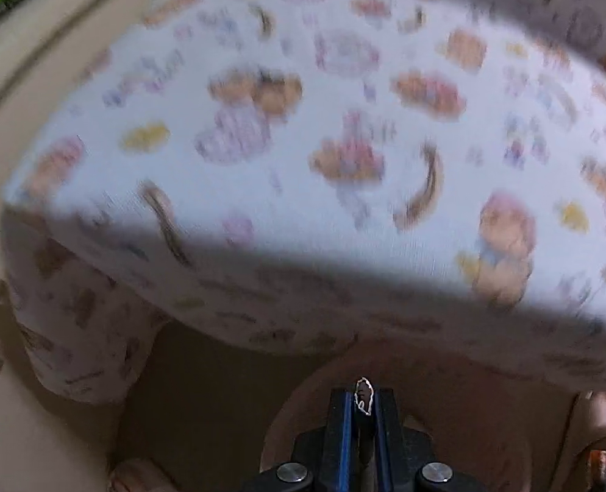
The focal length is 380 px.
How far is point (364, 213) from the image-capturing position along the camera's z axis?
11.4 cm

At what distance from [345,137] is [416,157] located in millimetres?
26

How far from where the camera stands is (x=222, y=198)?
0.11 m

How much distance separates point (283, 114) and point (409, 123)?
0.05m

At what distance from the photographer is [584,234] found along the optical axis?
0.12 meters

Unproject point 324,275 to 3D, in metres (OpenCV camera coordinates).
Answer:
(0.006, 0.009, 0.109)

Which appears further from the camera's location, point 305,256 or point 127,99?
point 127,99

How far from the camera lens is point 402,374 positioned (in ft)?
1.15

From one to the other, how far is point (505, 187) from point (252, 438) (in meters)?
0.45

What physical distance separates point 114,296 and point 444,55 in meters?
0.25

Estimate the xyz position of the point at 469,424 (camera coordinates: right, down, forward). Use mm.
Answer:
(173, 186, 332)

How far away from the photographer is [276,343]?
0.30 metres

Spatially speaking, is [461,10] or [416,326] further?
[461,10]

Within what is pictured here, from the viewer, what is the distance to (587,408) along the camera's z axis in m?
0.45

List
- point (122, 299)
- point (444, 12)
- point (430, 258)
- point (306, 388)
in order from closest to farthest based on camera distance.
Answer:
point (430, 258) → point (444, 12) → point (122, 299) → point (306, 388)

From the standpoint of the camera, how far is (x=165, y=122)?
0.13 metres

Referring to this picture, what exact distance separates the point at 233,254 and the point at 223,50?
0.10 m

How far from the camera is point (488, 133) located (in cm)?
13.9

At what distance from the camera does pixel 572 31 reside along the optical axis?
0.20 m

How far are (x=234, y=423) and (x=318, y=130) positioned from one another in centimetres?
43.7

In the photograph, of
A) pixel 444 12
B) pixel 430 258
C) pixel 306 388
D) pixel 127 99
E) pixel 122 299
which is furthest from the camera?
pixel 306 388

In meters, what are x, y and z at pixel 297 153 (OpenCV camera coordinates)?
(-0.002, -0.031, 0.124)
